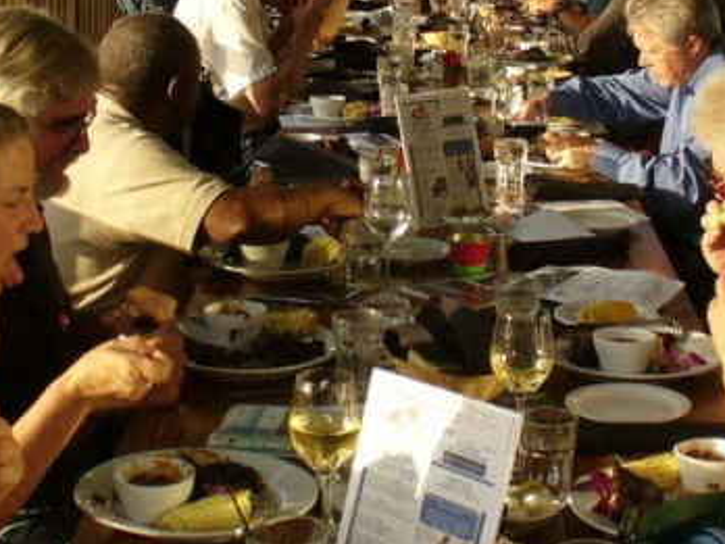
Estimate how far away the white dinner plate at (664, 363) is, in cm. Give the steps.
Opposite edges: (556, 353), (715, 353)
Actual size ≈ 27.2 cm
Size in pixels = 715 - 556 = 159 px
Focal length ≈ 1750 px
Distance from the camera = focal length · actual size / size in pixels = 1750 · 27.2 / 159 = 299.4 cm
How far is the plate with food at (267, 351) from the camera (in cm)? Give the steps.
Opposite edges: (184, 341), (329, 341)
Actual size ≈ 24.7 cm
Size in pixels = 329 - 184 = 145 px
Distance from the camera = focal length · actual size / size in pixels = 1750 · 24.7 / 145 = 298.1 cm
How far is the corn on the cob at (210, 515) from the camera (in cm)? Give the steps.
Opposite edges: (157, 520), (253, 514)
Actual size ≈ 12.2 cm
Size in pixels = √((253 - 157)² + (520 - 514)²) = 96 px
Distance from the camera = focal length · actual size / size in pixels = 1750 · 12.2 / 96 = 222.4 cm
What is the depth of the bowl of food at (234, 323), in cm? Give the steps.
Opposite edges: (202, 313), (266, 313)
Actual size ≈ 11.2 cm
Size in pixels = 266 - 202 = 64 px
Distance from the camera = focal length · actual size / size in pixels = 1750 · 11.2 / 64 = 306.2 cm
